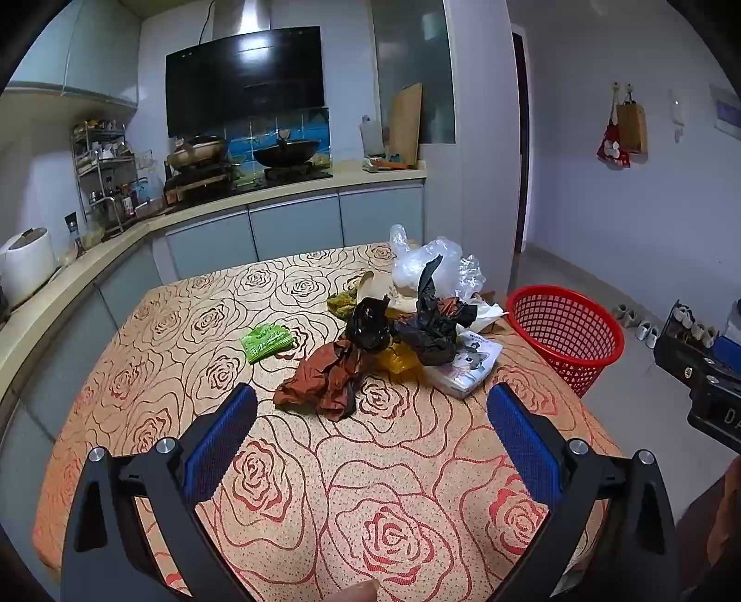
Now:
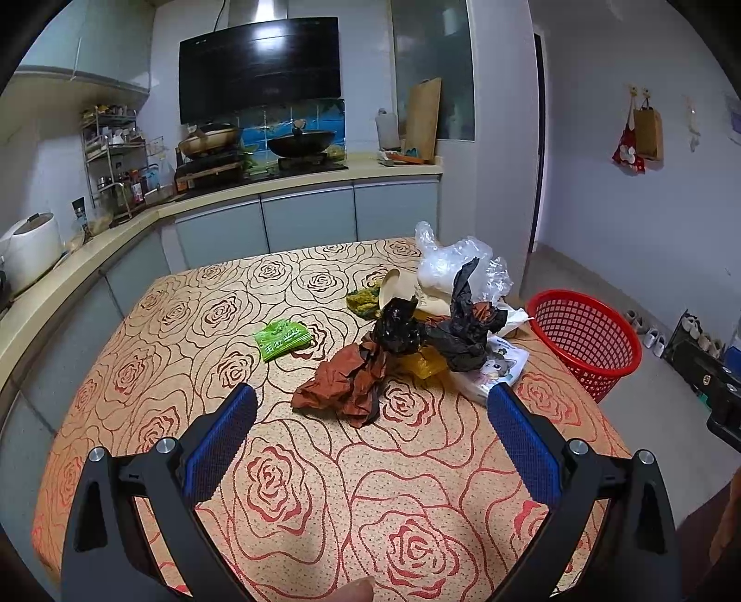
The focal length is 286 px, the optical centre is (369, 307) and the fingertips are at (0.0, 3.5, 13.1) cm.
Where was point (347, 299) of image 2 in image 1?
[327, 303]
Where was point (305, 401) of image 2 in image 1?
[285, 397]
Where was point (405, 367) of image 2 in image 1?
[381, 364]
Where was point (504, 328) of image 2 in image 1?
[477, 323]
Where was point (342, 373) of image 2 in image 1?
[318, 369]
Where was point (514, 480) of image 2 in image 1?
[488, 469]
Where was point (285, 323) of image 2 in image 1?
[269, 327]
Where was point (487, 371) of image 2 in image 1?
[459, 364]
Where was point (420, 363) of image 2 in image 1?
[393, 358]
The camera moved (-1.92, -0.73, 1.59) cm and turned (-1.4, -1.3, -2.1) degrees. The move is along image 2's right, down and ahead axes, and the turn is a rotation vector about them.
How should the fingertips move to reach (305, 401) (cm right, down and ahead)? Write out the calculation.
In image 1: (285, 397)
Lens distortion: too large to triangulate
Estimated depth ~ 23.4 cm
Right of the camera ~ -5.6 cm
Down from the camera ~ 8.1 cm
From the fingertips = (right, down, depth) - fingertips = (-5.6, 8.1, 23.4) - (0.0, 3.5, 13.1) = (-5.6, 4.6, 10.3) cm
If I closed now, would that point be between the fingertips? no
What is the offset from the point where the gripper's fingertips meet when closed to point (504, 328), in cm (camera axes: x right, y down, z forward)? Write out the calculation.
In image 1: (477, 323)
Lens distortion: too large to triangulate
Estimated depth ~ 30.9 cm
Right of the camera ~ 15.8 cm
Down from the camera ~ 2.4 cm
From the fingertips = (right, down, depth) - fingertips = (15.8, 2.4, 30.9) - (0.0, 3.5, 13.1) = (15.8, -1.1, 17.8) cm
If I closed now, would that point be between the fingertips? no
